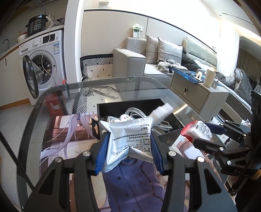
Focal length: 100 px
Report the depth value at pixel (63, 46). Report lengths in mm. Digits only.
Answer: 714
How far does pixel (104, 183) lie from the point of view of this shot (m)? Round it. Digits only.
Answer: 0.16
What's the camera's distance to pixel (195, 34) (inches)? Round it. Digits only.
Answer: 60
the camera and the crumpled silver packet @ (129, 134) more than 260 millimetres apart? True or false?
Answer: False
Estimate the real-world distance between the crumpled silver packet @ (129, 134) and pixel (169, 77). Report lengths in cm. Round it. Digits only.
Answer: 115
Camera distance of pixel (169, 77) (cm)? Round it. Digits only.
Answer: 109
